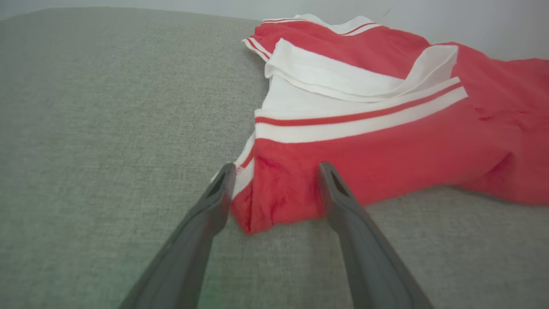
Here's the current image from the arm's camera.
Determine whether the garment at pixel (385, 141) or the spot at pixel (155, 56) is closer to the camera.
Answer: The garment at pixel (385, 141)
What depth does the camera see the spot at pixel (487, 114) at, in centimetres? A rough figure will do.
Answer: ~16 centimetres
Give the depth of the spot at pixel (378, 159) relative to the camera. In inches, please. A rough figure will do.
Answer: ~5 inches
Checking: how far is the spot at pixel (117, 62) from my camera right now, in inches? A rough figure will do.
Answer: ~6 inches
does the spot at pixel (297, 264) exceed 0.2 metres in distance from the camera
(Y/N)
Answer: N
